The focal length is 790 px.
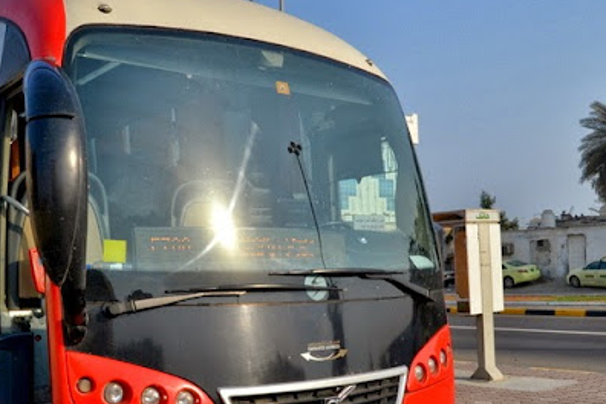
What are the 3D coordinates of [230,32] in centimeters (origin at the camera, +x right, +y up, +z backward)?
(-41, 95, -449)

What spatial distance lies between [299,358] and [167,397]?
27.6 inches

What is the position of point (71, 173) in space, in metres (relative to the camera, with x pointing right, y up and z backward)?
(-0.93, 0.11, -3.12)

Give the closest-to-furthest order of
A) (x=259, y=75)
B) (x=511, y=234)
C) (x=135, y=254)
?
(x=135, y=254)
(x=259, y=75)
(x=511, y=234)

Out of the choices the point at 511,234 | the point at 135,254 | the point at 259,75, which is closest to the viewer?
the point at 135,254

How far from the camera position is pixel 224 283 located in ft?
12.4

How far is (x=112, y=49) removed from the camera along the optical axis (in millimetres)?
4013

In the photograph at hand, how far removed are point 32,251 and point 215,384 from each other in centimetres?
108

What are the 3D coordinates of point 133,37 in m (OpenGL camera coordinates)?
(-0.88, 0.86, -4.11)

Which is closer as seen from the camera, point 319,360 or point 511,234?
point 319,360

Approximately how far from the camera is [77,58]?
3.89 meters

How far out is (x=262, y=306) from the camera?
3.85m

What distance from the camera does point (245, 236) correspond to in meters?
3.99

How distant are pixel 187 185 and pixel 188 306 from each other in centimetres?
64

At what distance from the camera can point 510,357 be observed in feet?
43.9

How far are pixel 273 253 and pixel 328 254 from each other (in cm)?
36

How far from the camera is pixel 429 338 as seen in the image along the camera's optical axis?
15.1 ft

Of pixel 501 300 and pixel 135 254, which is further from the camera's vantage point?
pixel 501 300

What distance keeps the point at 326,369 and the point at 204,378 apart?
66cm

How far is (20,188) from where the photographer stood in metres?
3.98

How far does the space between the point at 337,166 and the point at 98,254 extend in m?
1.56

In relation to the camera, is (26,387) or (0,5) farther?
(0,5)

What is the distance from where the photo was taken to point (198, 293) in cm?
370
